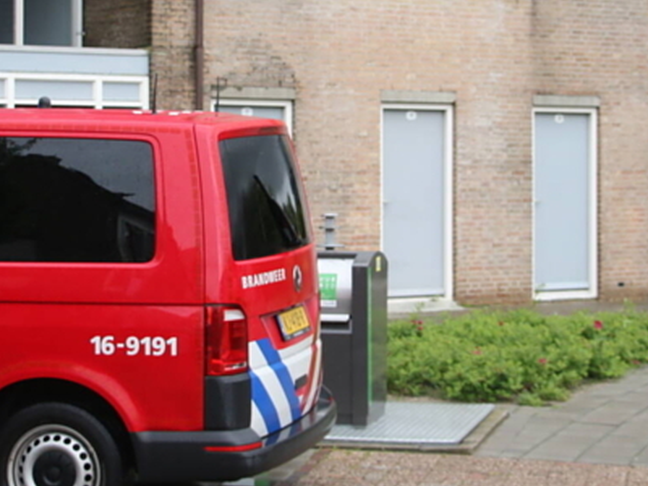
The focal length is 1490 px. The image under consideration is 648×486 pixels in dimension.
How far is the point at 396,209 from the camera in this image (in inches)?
692

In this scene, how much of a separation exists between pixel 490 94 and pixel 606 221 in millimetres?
2346

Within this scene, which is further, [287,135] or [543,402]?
[543,402]

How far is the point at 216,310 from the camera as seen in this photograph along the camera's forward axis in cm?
699

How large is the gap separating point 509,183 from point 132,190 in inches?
451

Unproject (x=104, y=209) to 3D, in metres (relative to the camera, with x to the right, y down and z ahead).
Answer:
(-1.06, -0.16, 7.16)

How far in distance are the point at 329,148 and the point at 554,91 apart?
10.6 feet

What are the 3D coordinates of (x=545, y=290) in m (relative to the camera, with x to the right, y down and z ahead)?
(2.74, 0.59, 18.54)

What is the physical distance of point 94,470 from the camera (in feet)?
23.6

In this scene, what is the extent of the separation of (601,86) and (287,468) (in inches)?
435

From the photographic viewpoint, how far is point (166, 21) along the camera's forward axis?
53.1 ft

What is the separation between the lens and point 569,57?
18539mm

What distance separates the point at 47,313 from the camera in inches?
281

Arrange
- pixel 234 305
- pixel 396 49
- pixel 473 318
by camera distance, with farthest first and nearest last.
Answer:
pixel 396 49 → pixel 473 318 → pixel 234 305

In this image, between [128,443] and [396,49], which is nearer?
[128,443]

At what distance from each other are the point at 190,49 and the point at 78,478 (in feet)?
31.8

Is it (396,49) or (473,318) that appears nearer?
(473,318)

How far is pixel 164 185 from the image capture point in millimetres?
7087

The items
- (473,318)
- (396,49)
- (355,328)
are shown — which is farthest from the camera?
(396,49)

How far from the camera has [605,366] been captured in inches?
478

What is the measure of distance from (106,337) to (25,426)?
607 millimetres

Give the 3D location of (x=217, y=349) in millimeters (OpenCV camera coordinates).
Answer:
(-497, 495, 7005)

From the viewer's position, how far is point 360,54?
56.3ft
